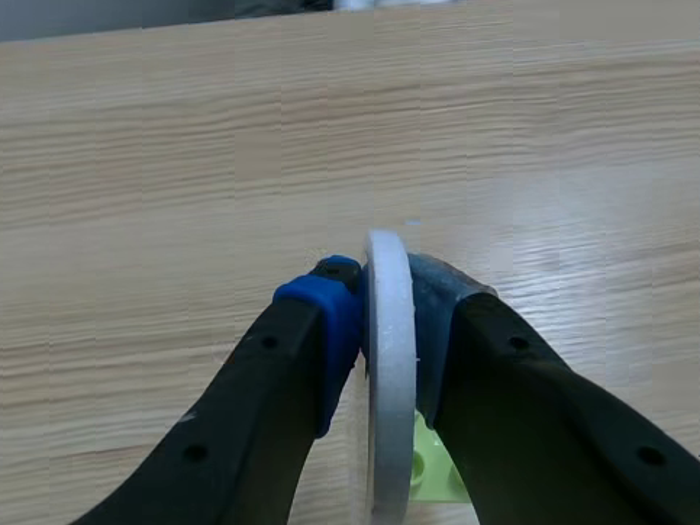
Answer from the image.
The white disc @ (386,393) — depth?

118 mm.

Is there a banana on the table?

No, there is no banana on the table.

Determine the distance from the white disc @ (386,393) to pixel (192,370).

125 mm.

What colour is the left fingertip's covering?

The left fingertip's covering is blue.

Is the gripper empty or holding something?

The gripper is holding something between its fingers.

